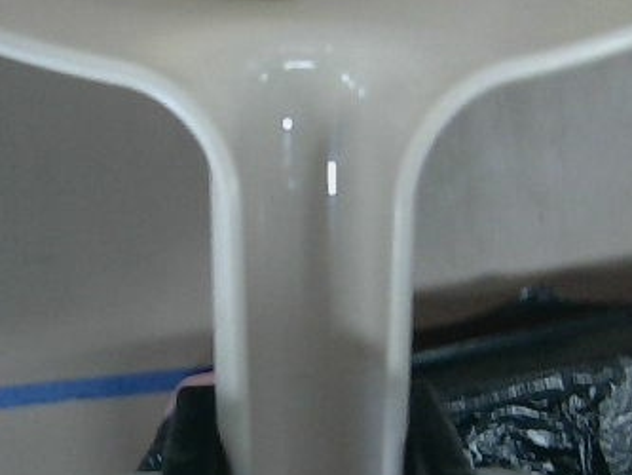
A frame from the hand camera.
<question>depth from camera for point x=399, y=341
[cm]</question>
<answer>14.6 cm</answer>
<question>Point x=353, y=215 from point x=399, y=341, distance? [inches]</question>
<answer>0.9 in</answer>
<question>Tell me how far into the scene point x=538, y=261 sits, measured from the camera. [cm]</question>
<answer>37.5 cm</answer>
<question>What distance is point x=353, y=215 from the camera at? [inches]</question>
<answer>6.0 in</answer>
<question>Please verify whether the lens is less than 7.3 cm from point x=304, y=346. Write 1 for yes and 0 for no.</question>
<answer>0</answer>
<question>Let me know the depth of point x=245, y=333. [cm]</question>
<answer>14.5 cm</answer>
